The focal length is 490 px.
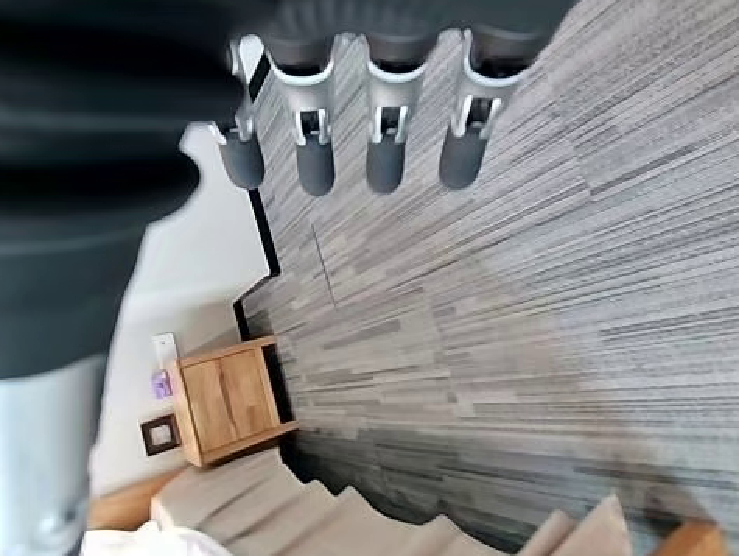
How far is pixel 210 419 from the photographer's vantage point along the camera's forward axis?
150.6 centimetres

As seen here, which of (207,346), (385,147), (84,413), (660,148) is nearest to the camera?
(84,413)

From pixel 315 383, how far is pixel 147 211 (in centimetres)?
144.1

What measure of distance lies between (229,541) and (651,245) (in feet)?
3.05

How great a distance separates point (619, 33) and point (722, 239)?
0.28 metres

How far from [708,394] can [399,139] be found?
67.6cm

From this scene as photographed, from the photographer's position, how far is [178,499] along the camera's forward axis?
1301mm

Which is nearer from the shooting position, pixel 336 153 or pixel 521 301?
pixel 521 301

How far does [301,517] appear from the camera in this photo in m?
1.01

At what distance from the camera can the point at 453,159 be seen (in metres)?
0.15

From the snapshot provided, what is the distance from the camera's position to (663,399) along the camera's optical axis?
2.289 feet

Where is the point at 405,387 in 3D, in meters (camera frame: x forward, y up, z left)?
(1.126, -0.247, -0.079)

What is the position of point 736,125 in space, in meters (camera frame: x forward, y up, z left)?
(0.579, 0.169, -0.404)

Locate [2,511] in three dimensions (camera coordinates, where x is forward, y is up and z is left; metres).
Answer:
(0.105, -0.053, 0.083)

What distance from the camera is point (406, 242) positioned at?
103.9 centimetres

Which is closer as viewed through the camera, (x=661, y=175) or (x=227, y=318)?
(x=661, y=175)

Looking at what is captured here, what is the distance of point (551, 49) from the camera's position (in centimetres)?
72.6

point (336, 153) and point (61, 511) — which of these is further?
point (336, 153)

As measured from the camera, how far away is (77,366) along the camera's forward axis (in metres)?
0.09

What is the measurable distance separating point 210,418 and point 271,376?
275 millimetres

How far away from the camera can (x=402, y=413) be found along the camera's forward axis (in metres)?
1.15

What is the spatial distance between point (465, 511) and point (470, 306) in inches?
17.44

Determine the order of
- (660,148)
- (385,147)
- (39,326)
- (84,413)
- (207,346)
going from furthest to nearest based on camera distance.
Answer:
1. (207,346)
2. (660,148)
3. (385,147)
4. (84,413)
5. (39,326)
